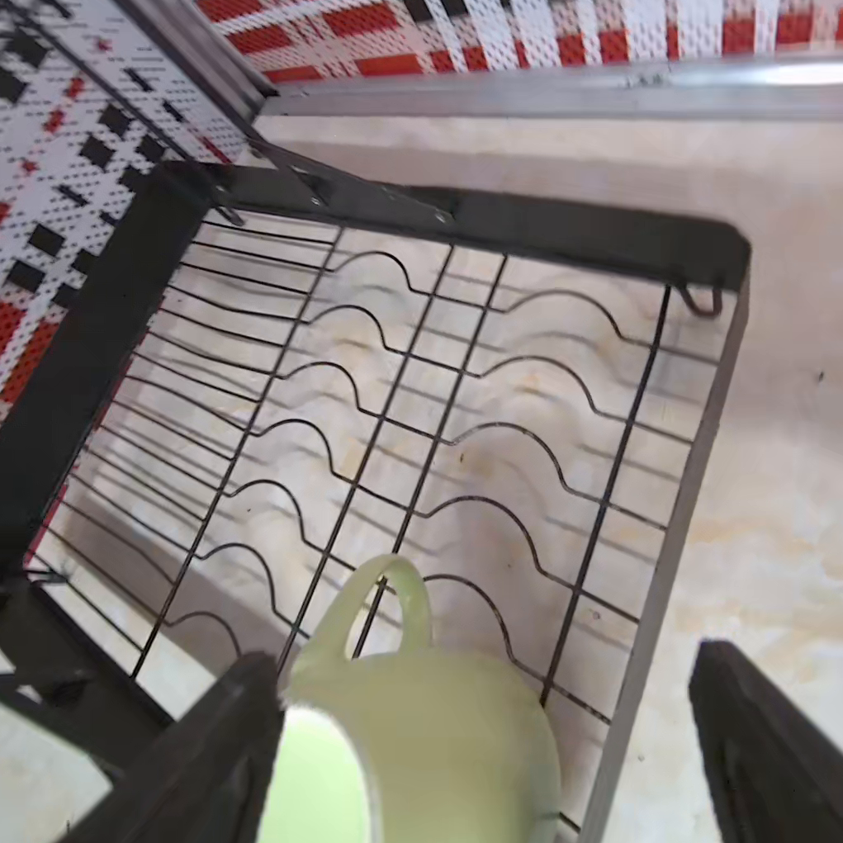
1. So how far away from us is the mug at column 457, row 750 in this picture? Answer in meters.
Around 0.164 m.
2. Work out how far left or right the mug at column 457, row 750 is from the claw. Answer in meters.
Left by 0.008 m.
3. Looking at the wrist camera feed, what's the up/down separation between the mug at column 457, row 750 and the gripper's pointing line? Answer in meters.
Down by 0.077 m.
